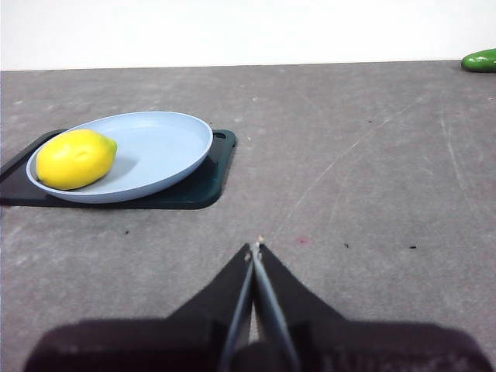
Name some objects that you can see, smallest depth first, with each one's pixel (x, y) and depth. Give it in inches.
yellow lemon: [76, 158], 13.5 in
black tray: [201, 188], 14.4 in
light blue plate: [156, 150], 16.8 in

